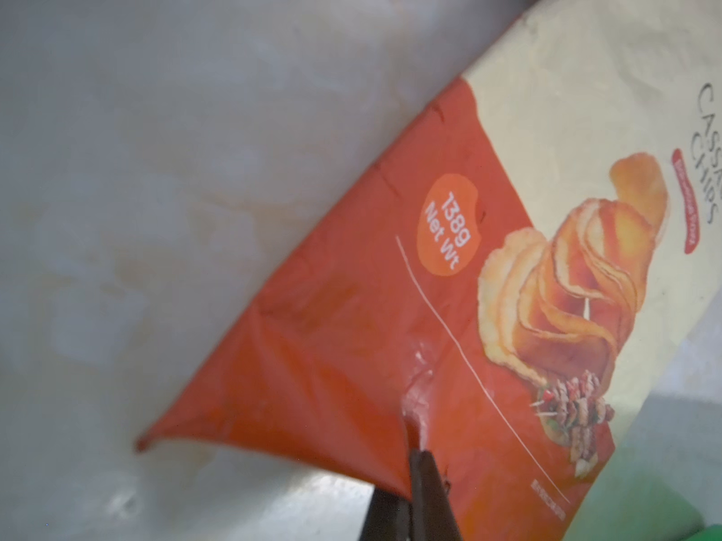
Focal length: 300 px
Q1. So is the surface at column 364, row 78 further from the camera than 4.1 cm, would you say? (yes/no)
A1. Yes.

Q2. How far into the scene is the surface at column 118, row 407, counting from the camera in cm?
A2. Around 7.0 cm.

Q3. Camera-to-surface at column 103, row 394 range in cm?
A3. Around 6.8 cm.

Q4. Relative to the camera, is the surface at column 485, row 245 farther off than the surface at column 188, row 107? (yes/no)
A4. Yes.

Q5. how far apart the surface at column 323, row 185 and the surface at column 620, row 96
Report lengths in cm.
A5. Around 11.3 cm.

Q6. I want to know how far the surface at column 323, row 185 is from the camera. Report lengths in cm.
A6. Around 7.9 cm.

Q7. Tell me the distance between the camera and the surface at column 620, row 96. Report lengths in cm.
A7. Around 10.2 cm.

